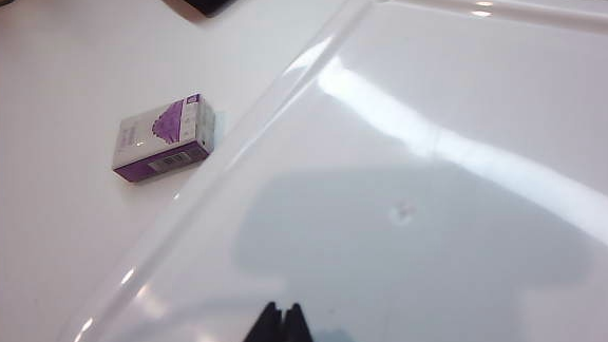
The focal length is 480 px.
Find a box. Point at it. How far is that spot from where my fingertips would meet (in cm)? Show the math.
Where the fingertips would meet: pixel (285, 323), depth ≈ 9.6 cm
Box: pixel (170, 137), depth ≈ 37.5 cm
Forward = object depth - fingertip depth = 37.5 - 9.6 = 27.9 cm
Right of the fingertips ≈ -11.6 cm
Down from the fingertips ≈ -3.6 cm
Total distance = sqrt(forward^2 + right^2 + down^2) = sqrt(27.9^2 + (-11.6)^2 + (-3.6)^2) = 30.4 cm
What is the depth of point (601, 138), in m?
0.29
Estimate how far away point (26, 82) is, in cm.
56.2
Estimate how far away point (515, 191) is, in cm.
28.4
